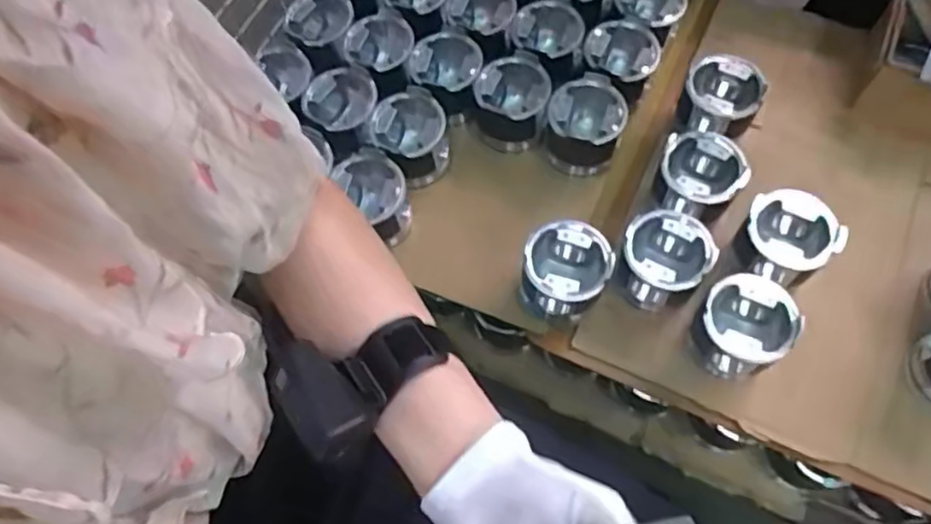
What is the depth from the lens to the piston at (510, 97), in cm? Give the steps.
Edge pixels: (510, 55), (510, 153)
True size parallel to the image plane ≈ 13.2 cm
Size in pixels = 153 - 55 = 98 px
Focal length ≈ 670 px
Depth = focal length · true size / size in pixels = 670 · 13.2 / 98 = 90.2 cm
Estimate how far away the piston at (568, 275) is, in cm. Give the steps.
Edge pixels: (567, 219), (567, 318)
True size parallel to the image plane ≈ 11.8 cm
Size in pixels = 318 - 219 = 99 px
Depth = focal length · true size / size in pixels = 670 · 11.8 / 99 = 79.9 cm
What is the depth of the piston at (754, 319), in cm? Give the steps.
Edge pixels: (690, 328), (803, 328)
True size parallel to the image plane ≈ 12.9 cm
Size in pixels = 803 - 690 = 113 px
Depth = focal length · true size / size in pixels = 670 · 12.9 / 113 = 76.5 cm
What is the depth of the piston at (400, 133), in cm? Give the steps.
Edge pixels: (380, 100), (446, 169)
True size parallel to the image plane ≈ 12.7 cm
Size in pixels = √((446 - 380)² + (169 - 100)²) = 95 px
Depth = focal length · true size / size in pixels = 670 · 12.7 / 95 = 89.6 cm
